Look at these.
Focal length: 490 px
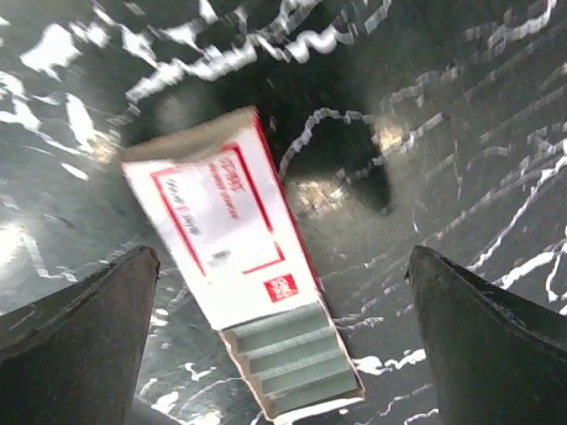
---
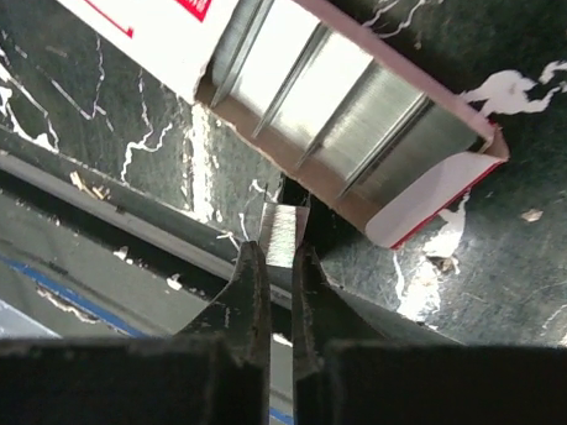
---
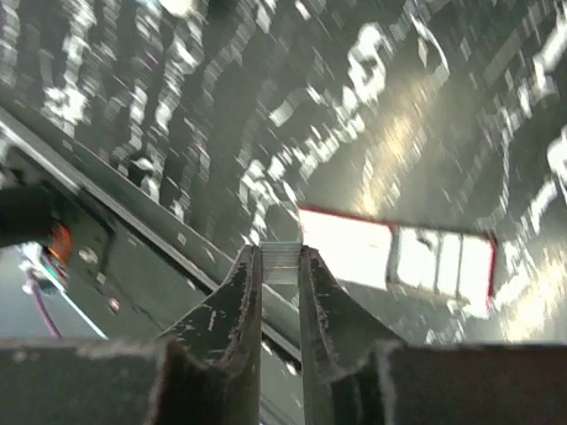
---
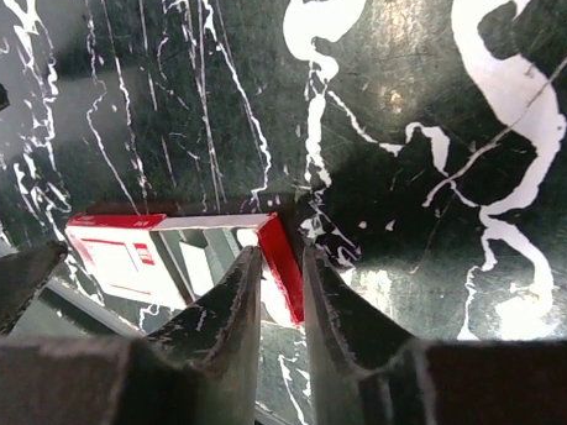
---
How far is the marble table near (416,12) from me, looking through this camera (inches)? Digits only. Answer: 3.7
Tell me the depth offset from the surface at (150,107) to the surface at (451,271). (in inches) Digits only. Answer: -1.4
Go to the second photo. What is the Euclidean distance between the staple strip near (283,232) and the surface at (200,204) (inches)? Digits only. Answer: 1.4
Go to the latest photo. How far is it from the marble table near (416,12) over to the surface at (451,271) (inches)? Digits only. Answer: 2.5
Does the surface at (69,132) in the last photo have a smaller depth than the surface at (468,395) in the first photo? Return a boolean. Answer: false
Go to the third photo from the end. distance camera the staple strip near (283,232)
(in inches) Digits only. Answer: 5.6
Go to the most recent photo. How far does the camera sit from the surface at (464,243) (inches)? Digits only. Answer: 4.6
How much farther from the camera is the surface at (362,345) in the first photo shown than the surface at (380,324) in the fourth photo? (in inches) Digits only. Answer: 4.3
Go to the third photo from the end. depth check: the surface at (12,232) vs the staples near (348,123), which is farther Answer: surface at (12,232)
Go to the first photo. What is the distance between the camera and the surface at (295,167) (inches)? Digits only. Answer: 5.9
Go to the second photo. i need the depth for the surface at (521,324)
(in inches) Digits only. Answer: 5.0
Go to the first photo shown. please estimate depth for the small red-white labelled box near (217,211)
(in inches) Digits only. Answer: 5.7
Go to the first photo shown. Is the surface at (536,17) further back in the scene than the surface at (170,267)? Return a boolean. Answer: false
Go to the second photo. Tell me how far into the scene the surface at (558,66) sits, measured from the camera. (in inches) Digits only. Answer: 3.4
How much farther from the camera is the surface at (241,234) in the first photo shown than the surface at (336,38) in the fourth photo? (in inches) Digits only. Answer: 1.6
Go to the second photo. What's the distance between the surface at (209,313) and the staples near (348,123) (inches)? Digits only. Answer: 2.0
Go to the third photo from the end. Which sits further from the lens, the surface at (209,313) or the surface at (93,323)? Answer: surface at (93,323)
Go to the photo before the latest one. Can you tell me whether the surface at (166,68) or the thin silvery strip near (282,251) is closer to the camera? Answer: thin silvery strip near (282,251)
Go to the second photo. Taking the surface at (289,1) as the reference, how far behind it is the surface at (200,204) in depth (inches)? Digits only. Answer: 2.7
